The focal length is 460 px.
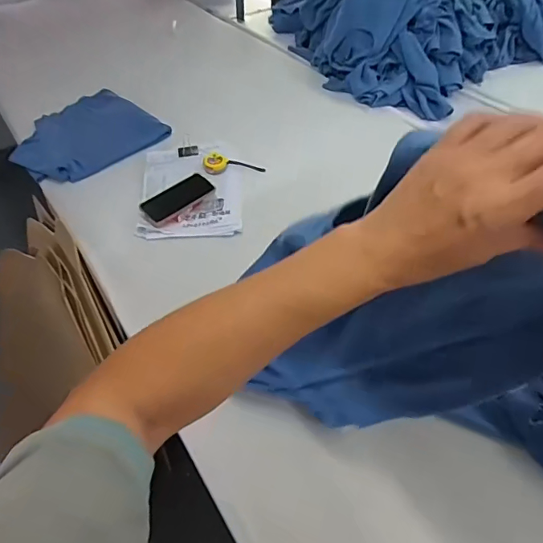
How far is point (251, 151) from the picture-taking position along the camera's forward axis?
3.702 feet

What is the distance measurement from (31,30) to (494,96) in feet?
5.11

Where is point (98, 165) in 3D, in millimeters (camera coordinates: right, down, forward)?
(-422, -259, 1109)

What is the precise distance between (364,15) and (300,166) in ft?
1.55

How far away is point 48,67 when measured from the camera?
164.5 cm

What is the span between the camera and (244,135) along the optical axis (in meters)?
1.17

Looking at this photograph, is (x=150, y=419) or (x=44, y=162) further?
(x=44, y=162)

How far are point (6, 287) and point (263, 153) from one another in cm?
68.9

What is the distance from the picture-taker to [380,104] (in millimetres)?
1240

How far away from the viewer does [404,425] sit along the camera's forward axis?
0.67 m

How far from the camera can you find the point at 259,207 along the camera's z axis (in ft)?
3.36

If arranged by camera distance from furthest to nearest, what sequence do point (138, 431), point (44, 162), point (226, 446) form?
point (44, 162), point (226, 446), point (138, 431)

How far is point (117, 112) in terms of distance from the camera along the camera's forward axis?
1239 mm

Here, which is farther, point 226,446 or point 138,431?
point 226,446

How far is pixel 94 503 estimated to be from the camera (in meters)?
0.23

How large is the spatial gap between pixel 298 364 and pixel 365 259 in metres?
0.36

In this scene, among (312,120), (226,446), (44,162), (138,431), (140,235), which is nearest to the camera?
(138,431)

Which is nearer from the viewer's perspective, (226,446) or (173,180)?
(226,446)

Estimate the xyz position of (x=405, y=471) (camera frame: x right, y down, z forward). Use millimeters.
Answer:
(184, 278, 655)

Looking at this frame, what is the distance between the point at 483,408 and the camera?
67.0 centimetres

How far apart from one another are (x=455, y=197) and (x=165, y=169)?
2.859ft

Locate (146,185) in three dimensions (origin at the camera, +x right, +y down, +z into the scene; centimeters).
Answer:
(-28.2, -19.4, 103.0)

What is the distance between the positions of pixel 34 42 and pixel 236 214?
3.921ft
